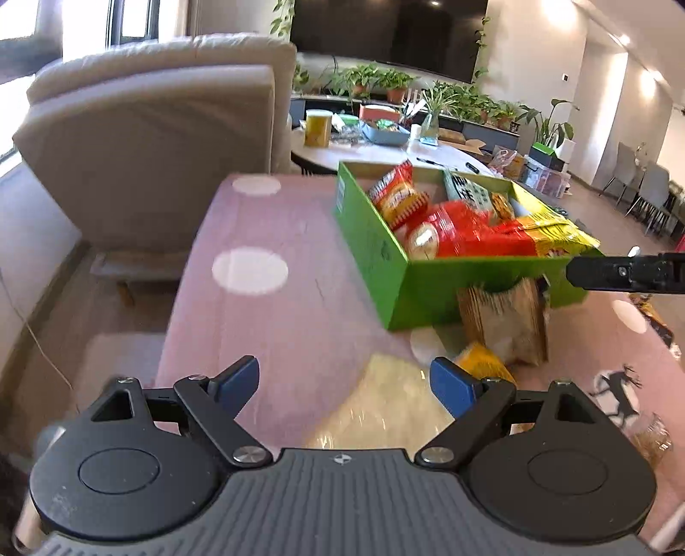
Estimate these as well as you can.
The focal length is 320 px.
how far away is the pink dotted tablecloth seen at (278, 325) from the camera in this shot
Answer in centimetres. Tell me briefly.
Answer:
24.0cm or so.
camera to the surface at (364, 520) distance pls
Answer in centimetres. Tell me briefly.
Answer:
Roughly 4.4cm.
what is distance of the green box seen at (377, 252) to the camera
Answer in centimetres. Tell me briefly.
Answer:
Depth: 25.8cm.
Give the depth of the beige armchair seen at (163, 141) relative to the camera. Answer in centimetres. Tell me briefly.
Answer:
45.4cm, roughly.
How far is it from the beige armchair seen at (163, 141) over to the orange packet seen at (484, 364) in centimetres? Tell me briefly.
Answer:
About 56.9cm.
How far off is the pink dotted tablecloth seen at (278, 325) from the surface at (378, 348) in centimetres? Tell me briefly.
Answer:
Just about 7.7cm.
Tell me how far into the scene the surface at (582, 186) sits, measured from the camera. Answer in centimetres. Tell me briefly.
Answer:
Depth: 328.1cm.
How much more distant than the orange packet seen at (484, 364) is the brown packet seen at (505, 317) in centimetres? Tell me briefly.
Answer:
Around 3.4cm, I think.
